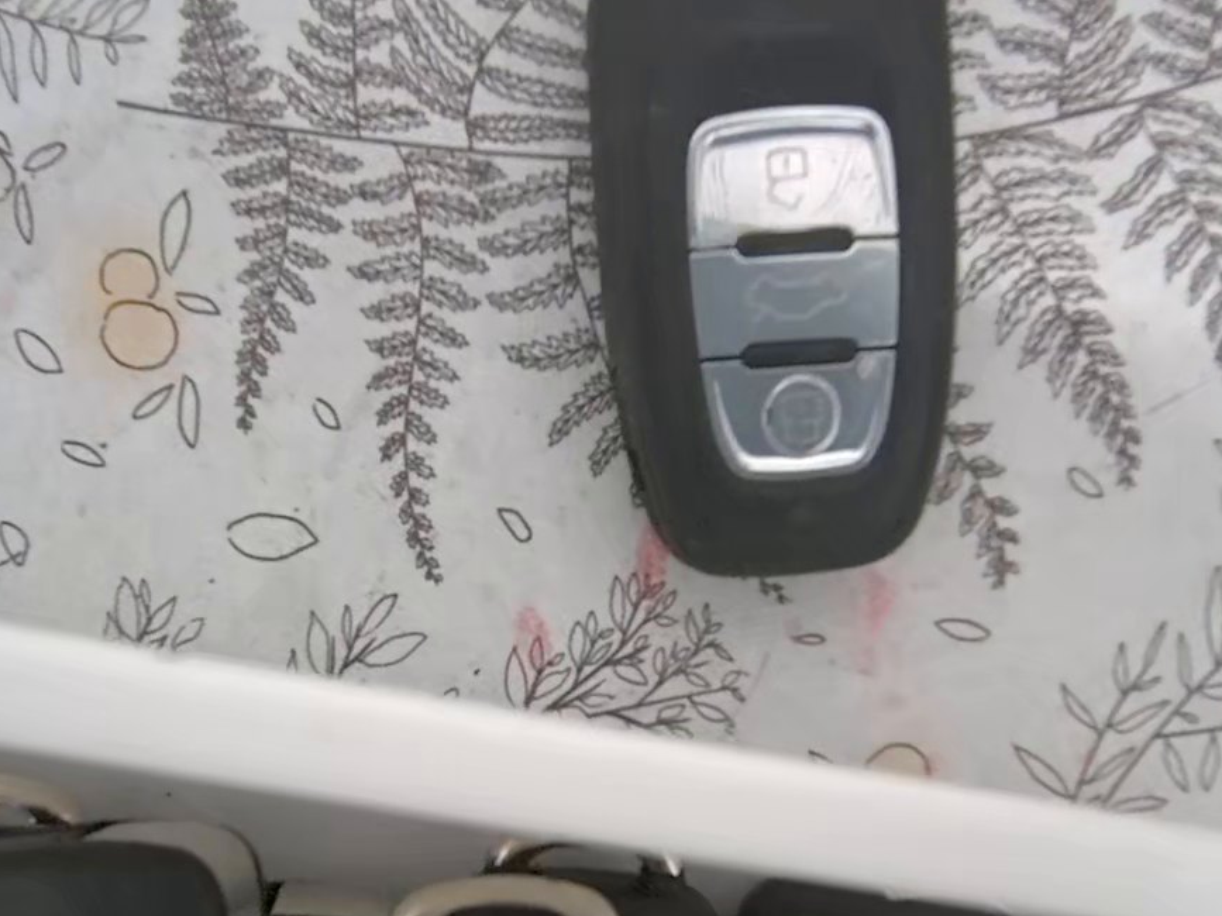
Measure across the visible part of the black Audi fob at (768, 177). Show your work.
Actual size ≈ 3.8 cm
Endpoints: (597, 185), (951, 169)
Apparent size = √((951 − 597)² + (185 − 169)²) = 354 px
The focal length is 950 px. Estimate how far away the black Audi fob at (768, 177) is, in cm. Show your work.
Distance = focal length × actual size / apparent size = 950 × 3.8 / 354 = 10.2 cm
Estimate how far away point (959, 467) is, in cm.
11.8
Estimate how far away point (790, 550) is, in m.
0.106
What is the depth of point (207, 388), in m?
0.113
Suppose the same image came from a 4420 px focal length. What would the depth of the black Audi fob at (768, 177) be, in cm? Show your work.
Distance = focal length × actual size / apparent size = 4420 × 3.8 / 354 = 47.4 cm
